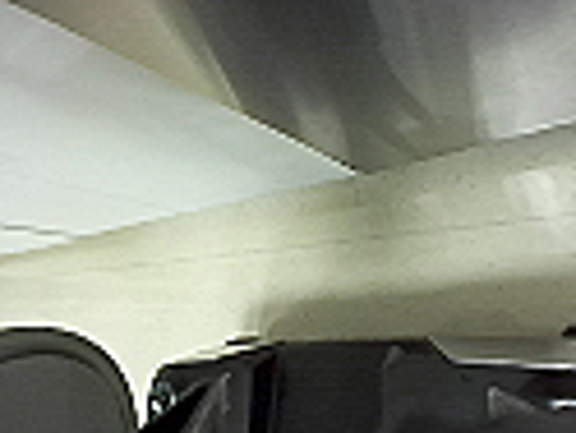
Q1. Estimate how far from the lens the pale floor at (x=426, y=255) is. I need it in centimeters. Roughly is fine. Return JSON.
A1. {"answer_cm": 72}

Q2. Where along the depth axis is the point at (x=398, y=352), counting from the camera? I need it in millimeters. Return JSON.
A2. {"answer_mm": 465}

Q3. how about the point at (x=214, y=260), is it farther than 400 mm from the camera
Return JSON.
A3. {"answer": true}

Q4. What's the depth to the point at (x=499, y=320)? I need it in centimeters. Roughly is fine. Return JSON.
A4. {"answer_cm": 64}

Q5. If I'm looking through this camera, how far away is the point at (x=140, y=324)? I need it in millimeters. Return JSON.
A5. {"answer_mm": 1181}

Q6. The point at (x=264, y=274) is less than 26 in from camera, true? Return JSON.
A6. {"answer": false}

